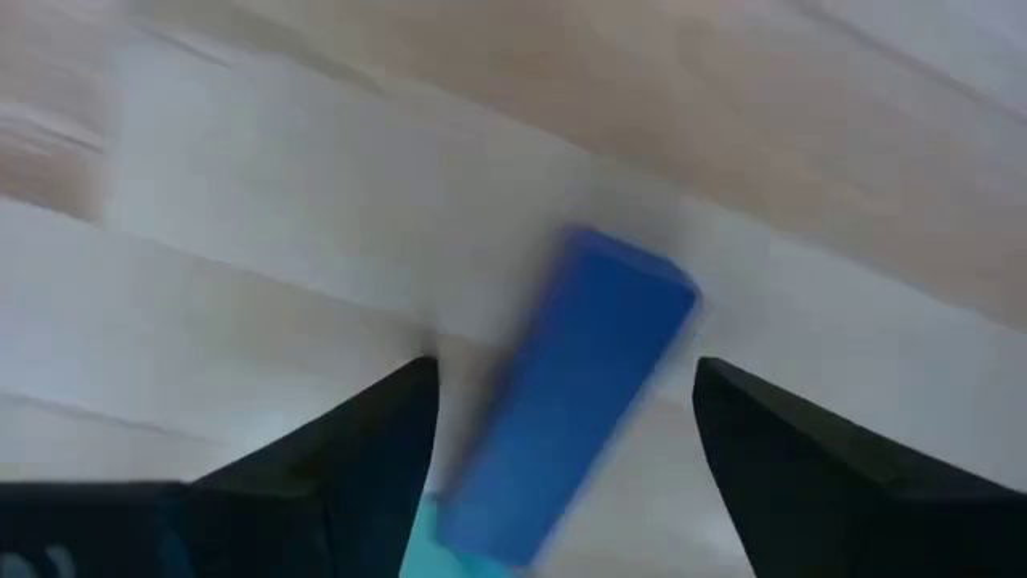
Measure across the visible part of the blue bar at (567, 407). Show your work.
Actual size ≈ 2.8 cm
Edge pixels: (499, 375), (615, 430)
Size in the image = sqrt((615 - 499)^2 + (430 - 375)^2) = 128 px
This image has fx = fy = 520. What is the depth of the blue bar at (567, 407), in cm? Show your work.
Depth = focal length * actual size / size in the image = 520 * 2.8 / 128 = 11.4 cm
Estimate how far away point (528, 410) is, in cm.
10.9
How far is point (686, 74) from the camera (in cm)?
9.0
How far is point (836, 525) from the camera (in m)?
0.065
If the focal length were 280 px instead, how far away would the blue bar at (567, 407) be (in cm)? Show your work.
Depth = focal length * actual size / size in the image = 280 * 2.8 / 128 = 6.1 cm
